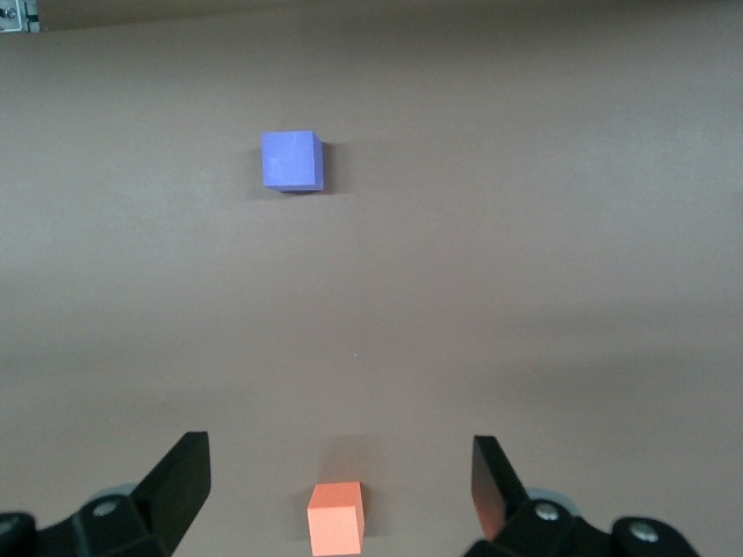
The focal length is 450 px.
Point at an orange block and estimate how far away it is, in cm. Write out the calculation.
Position in the image: (333, 510)
Endpoints: (308, 521), (363, 517)
Size in the image = √((363 - 308)² + (521 - 517)²) = 55 px
True size ≈ 7.0 cm
Distance from the camera = focal length × true size / size in the image = 450 × 7.0 / 55 = 57.3 cm
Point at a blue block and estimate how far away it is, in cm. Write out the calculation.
Position in the image: (290, 153)
Endpoints: (290, 131), (293, 190)
Size in the image = √((293 - 290)² + (190 - 131)²) = 59 px
True size ≈ 6.5 cm
Distance from the camera = focal length × true size / size in the image = 450 × 6.5 / 59 = 49.6 cm
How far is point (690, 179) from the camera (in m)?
0.544
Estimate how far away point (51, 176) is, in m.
0.581
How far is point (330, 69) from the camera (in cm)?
55.1
